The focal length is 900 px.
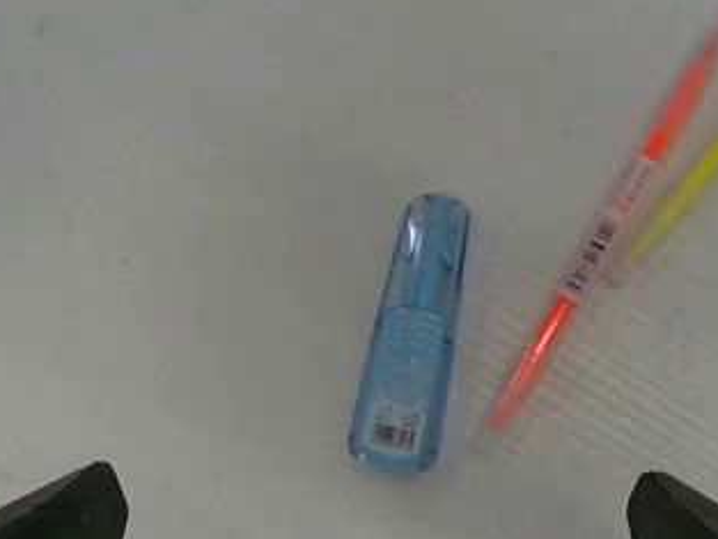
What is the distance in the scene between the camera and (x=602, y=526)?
0.26m

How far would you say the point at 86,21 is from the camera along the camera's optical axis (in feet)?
1.07

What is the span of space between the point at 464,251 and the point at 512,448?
0.06 meters

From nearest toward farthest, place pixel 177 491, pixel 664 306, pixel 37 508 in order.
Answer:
pixel 37 508, pixel 664 306, pixel 177 491

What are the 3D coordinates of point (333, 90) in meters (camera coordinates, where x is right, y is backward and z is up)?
(-0.008, -0.303, 0.057)

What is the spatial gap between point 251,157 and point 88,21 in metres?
0.08

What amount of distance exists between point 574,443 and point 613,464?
13 mm

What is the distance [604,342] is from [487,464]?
0.05 m

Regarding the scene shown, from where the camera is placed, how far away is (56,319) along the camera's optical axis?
30.8 centimetres

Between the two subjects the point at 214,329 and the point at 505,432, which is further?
the point at 214,329

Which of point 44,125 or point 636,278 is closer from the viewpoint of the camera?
point 636,278

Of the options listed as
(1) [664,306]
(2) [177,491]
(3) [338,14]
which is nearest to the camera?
(1) [664,306]

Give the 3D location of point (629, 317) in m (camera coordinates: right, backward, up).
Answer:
(0.082, -0.269, -0.015)

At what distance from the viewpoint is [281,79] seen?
0.31 meters

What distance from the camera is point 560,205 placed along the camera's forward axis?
0.28 meters

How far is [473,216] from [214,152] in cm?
8.9

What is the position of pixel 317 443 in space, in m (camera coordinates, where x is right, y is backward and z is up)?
(-0.013, -0.281, -0.055)

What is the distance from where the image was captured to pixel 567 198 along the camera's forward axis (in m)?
0.28

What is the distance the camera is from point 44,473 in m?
0.30

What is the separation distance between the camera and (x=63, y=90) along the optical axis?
12.77 inches

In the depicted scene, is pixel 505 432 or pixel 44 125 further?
pixel 44 125

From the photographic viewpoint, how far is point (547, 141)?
0.28 m
